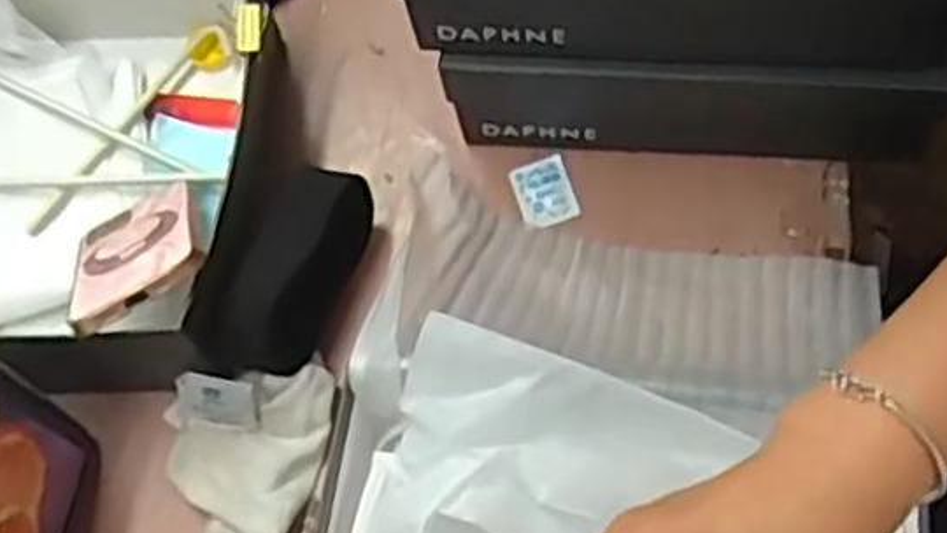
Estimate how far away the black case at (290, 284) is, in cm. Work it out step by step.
Edges: (337, 171), (229, 376)
True size ≈ 13.7 cm
Apparent size = √((337 - 229)² + (376 - 171)²) = 232 px
Focal length ≈ 1170 px
Depth = focal length · true size / apparent size = 1170 · 13.7 / 232 = 69.1 cm
